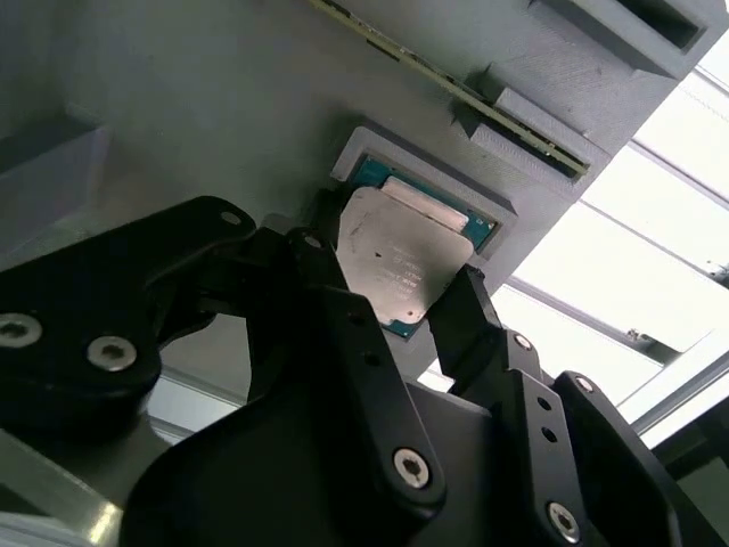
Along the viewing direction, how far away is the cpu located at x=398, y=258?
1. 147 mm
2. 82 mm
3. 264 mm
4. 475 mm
1. 147 mm

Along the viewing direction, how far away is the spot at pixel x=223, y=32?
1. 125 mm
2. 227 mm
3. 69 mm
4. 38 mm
1. 125 mm

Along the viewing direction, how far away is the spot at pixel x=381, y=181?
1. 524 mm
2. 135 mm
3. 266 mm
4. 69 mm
2. 135 mm

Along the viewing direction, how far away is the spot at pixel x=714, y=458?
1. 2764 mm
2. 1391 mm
2. 1391 mm

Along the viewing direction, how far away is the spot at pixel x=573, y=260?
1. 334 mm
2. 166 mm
2. 166 mm

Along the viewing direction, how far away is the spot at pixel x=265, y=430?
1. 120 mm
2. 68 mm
2. 68 mm

